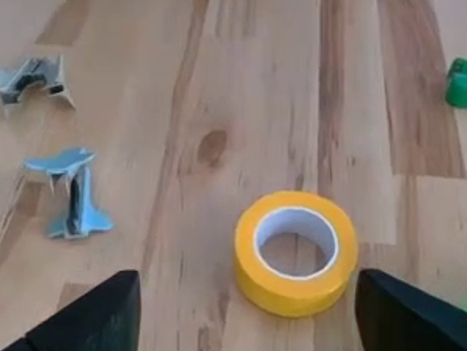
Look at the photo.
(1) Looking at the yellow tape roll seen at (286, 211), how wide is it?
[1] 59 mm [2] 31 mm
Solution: [1]
